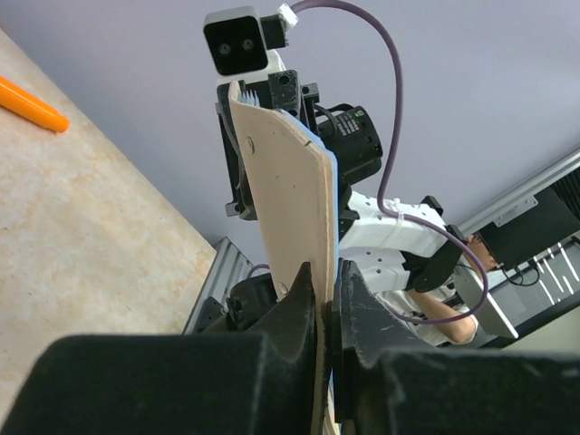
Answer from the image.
Query: Please determine how far apart the surface at [339, 125] and the surface at [551, 107] are. Round it.
Result: 25 inches
Query: Give the depth of the surface at [339, 125] relative to the camera. Round it.
Result: 14 inches
Query: Distance of the surface at [14, 79] relative to the surface at [145, 238]? Round it.
Result: 12 inches
Query: The surface at [551, 107] is how far from the camera? Round it.
Result: 29 inches
